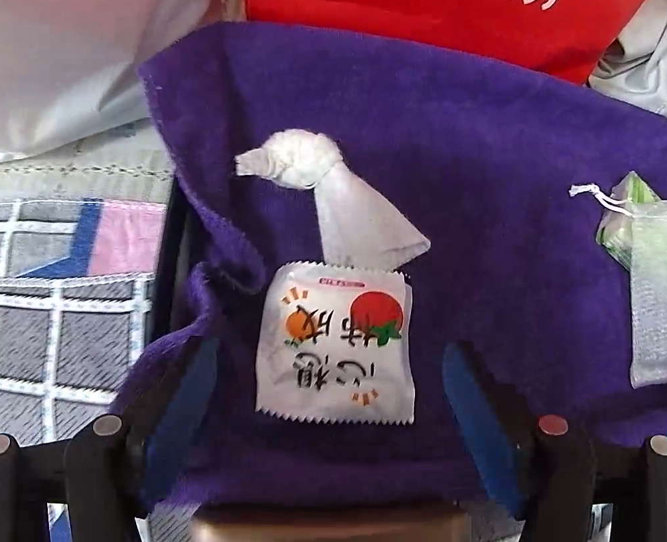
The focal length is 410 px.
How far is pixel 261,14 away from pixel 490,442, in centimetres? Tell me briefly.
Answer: 21.1 cm or so.
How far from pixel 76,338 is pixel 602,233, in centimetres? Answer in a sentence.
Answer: It comes to 28.1 cm.
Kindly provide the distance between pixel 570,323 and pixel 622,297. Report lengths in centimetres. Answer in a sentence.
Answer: The distance is about 5.0 cm.
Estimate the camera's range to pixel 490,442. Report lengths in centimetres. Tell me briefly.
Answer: 8.0 cm, roughly.
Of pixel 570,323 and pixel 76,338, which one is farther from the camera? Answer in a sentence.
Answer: I'd go with pixel 570,323.
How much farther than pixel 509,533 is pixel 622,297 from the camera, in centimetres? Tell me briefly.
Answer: Close to 4.8 cm.
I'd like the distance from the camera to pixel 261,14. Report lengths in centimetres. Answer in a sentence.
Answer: The camera is 18.0 cm from pixel 261,14.
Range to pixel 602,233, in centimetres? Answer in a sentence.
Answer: That's 20.5 cm.
